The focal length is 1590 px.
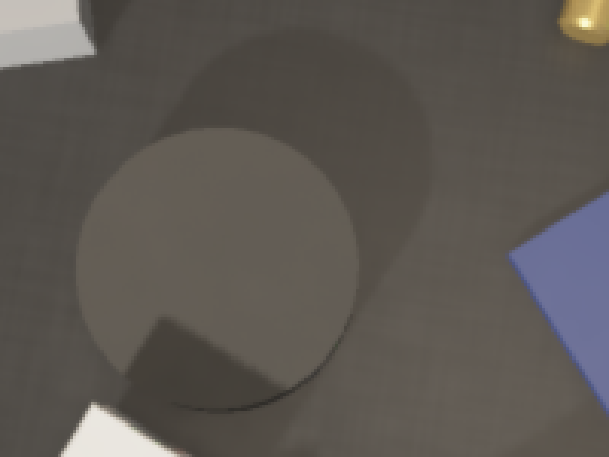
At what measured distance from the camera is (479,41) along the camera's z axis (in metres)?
0.35

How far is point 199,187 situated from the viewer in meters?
0.33

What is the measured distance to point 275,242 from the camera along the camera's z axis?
326mm

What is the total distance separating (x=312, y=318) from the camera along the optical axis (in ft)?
1.06

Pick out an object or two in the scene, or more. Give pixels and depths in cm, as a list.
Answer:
- cap (217, 269): 32.5 cm

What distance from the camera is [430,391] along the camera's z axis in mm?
339

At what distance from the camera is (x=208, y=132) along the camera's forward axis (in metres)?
0.33

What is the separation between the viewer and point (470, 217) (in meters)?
0.34

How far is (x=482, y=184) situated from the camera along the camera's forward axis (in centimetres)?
34.5
